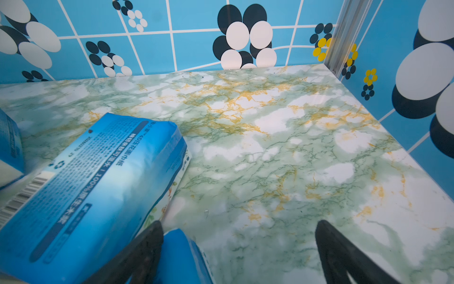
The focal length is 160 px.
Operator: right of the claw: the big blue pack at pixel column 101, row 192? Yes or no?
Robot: no
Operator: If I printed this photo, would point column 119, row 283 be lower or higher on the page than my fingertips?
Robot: Lower.
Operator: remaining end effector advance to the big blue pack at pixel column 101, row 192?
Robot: 0.9 in.
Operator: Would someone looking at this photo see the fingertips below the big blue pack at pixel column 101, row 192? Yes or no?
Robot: Yes.
